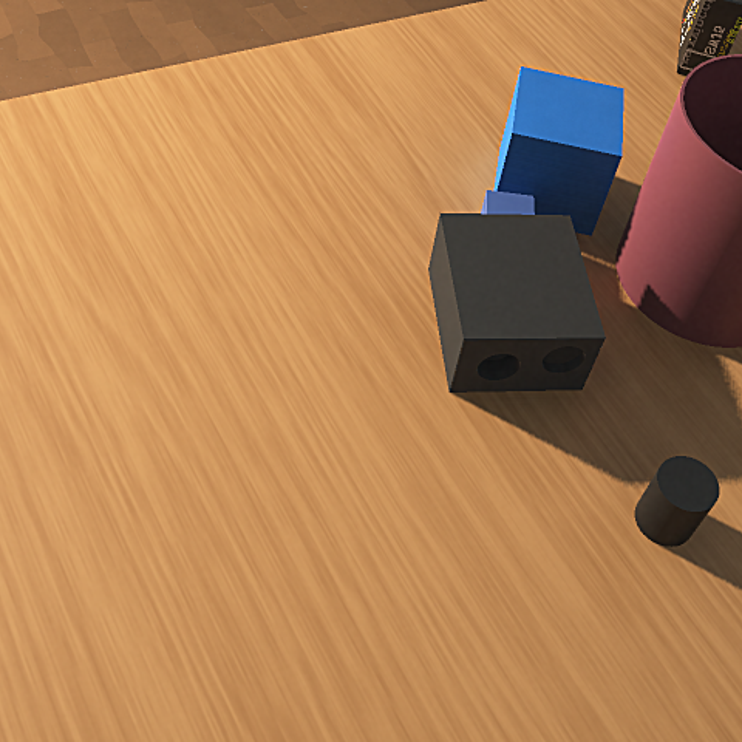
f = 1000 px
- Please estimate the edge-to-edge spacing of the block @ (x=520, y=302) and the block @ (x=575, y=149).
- 3 centimeters.
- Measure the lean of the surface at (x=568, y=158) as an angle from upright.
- 0 deg.
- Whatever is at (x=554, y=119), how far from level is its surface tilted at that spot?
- 0 deg.
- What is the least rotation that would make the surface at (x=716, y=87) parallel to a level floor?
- 90 deg.
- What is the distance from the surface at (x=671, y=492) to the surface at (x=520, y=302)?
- 10 centimeters.
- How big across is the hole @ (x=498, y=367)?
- 2 centimeters.
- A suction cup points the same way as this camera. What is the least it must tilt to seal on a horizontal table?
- 37 deg.
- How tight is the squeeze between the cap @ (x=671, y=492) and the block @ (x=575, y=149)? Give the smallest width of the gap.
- 15 centimeters.
